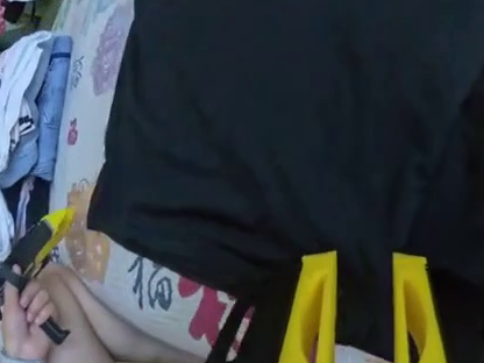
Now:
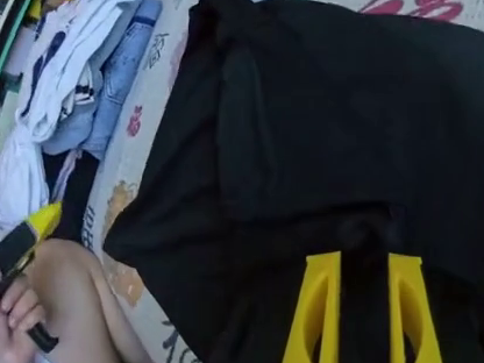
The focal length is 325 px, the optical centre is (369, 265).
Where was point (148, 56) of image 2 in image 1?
[71, 80]
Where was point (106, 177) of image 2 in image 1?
[59, 191]
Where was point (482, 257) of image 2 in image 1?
[317, 72]
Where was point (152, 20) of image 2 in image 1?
[67, 53]
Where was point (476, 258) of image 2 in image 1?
[314, 74]
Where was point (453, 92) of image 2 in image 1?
out of view
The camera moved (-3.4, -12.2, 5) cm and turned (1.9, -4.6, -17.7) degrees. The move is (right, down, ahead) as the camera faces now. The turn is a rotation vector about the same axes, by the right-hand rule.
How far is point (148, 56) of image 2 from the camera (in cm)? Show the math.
Same point in image 1: (71, 80)
Lens distortion: too large to triangulate
Depth by eye ~ 33.9 cm
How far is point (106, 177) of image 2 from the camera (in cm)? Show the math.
Same point in image 1: (59, 191)
Lens distortion: too large to triangulate
Depth by eye ~ 37.5 cm
